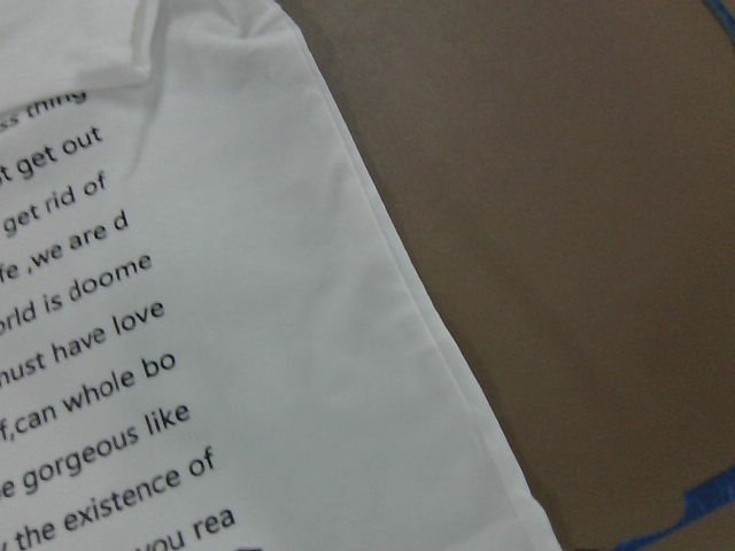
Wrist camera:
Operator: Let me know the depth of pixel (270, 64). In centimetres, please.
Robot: The distance between the lens and pixel (270, 64) is 24.4 cm.
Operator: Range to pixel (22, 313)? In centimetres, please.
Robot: From the viewpoint of this photo, pixel (22, 313) is 23.1 cm away.
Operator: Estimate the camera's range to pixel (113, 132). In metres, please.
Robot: The range from the camera to pixel (113, 132) is 0.247 m.
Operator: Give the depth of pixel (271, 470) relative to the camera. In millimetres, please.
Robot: The distance from the camera to pixel (271, 470) is 205 mm.
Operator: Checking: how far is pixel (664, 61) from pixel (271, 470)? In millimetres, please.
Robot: The Euclidean distance from pixel (664, 61) to pixel (271, 470) measures 231 mm.
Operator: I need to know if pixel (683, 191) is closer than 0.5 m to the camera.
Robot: yes
